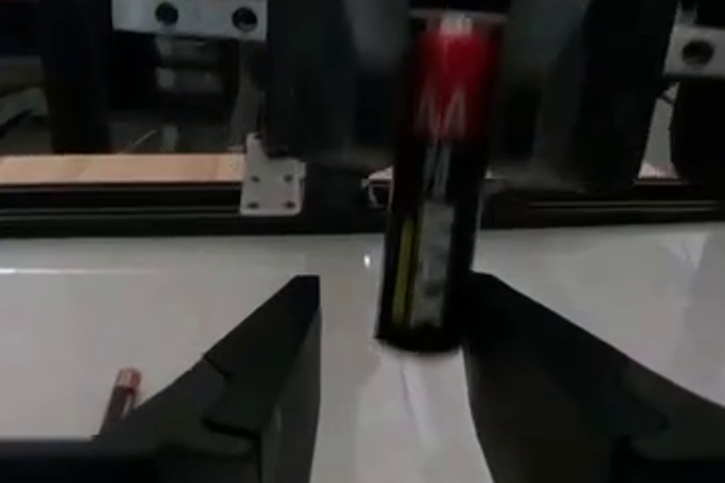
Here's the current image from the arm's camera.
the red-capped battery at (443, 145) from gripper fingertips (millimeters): 38
